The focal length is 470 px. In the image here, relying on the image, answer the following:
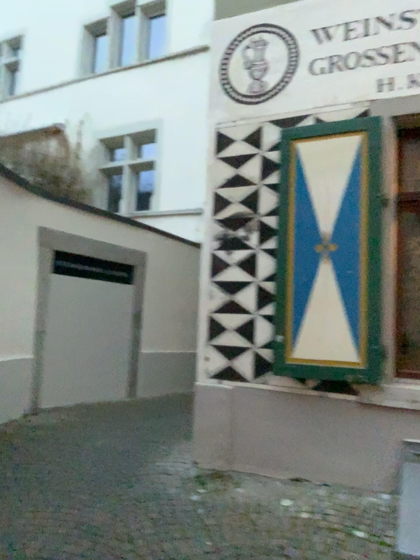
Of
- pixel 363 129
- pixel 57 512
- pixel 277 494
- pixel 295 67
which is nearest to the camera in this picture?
pixel 57 512

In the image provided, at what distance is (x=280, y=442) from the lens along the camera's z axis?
355 cm

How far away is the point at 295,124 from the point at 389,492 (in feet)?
9.01

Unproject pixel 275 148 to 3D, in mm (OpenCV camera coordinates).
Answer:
(536, -1010, 3779)

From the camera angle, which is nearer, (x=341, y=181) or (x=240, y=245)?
(x=341, y=181)

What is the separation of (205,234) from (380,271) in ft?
4.87

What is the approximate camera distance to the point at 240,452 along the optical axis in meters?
3.66

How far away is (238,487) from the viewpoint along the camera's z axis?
330cm

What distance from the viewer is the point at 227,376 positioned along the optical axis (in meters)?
3.81

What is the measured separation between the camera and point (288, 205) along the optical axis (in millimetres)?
3613

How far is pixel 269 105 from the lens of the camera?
3881 millimetres

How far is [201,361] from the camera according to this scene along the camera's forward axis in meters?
3.90

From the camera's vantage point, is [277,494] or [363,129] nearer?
[277,494]

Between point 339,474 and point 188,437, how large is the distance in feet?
5.33

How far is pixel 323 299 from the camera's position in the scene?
3.43m

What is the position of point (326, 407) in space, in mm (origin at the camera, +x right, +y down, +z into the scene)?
(854, 973, 3426)

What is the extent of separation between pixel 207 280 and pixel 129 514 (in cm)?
187

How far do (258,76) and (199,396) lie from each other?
2709 mm

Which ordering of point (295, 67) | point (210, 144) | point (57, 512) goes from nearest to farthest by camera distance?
1. point (57, 512)
2. point (295, 67)
3. point (210, 144)

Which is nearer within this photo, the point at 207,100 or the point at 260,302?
the point at 260,302

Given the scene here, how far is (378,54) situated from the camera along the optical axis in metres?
3.51

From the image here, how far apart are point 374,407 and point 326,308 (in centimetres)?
75

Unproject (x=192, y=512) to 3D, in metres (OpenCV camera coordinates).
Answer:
(-0.10, 1.50, 2.94)
